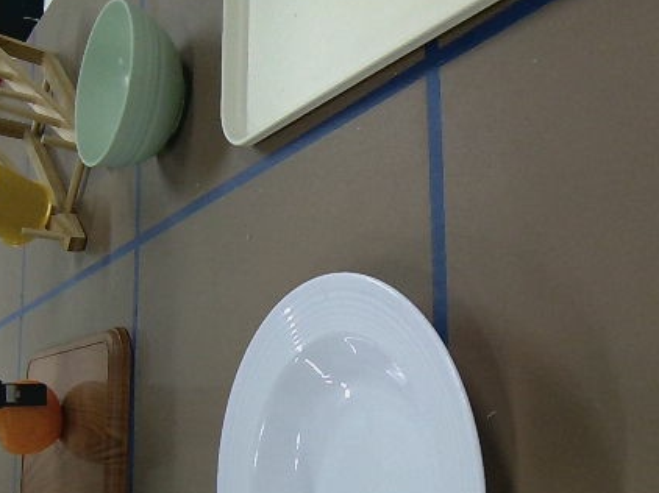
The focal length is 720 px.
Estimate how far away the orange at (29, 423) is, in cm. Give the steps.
Real size ≈ 4.8 cm
Opposite edges: (22, 406), (40, 449)
Size in the image = √((40 − 22)² + (449 − 406)²) = 47 px
Depth = focal length × real size ÷ size in the image = 720 × 4.8 ÷ 47 = 73.5 cm
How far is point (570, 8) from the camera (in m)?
0.31
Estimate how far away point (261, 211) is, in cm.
49.4
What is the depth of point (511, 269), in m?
0.32
